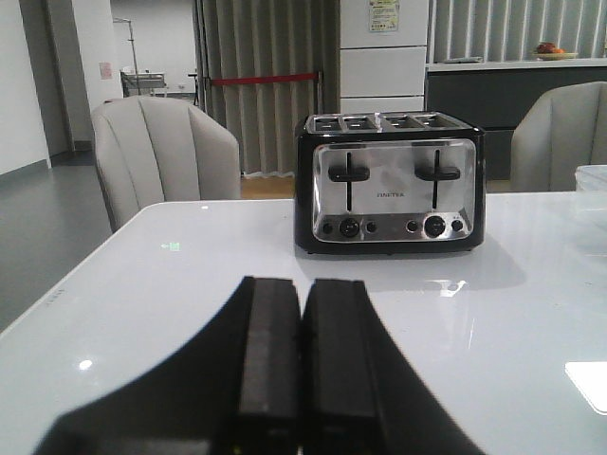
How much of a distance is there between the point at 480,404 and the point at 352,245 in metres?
0.289

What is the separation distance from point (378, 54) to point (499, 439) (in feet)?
10.146

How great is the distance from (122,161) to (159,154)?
14.3 centimetres

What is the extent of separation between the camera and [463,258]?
640 mm

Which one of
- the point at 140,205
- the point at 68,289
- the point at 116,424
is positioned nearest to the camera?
the point at 116,424

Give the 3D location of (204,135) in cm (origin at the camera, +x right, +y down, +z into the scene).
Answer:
(-34.3, -24.5, 159.9)

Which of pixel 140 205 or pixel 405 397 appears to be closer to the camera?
pixel 405 397

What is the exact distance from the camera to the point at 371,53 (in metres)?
3.170

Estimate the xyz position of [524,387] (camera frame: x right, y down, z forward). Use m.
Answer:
(0.183, 0.150, 0.390)

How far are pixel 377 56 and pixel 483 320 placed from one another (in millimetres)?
2930

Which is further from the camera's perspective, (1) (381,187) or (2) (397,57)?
(2) (397,57)

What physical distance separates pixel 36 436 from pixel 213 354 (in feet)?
1.190

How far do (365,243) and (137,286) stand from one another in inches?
11.80

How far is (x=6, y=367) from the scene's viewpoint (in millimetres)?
439

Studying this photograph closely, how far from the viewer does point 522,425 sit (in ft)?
1.151

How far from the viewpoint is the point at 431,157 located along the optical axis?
0.607 m

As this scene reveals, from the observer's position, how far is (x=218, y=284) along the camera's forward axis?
1.926 feet

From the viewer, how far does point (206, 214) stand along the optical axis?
2.803ft

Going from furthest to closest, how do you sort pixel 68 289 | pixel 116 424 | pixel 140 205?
pixel 140 205, pixel 68 289, pixel 116 424

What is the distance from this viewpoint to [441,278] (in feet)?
1.915

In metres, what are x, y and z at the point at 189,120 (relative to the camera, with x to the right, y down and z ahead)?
(-0.398, -0.296, 1.611)

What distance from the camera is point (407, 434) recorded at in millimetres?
68

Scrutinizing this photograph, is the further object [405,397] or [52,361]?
[52,361]
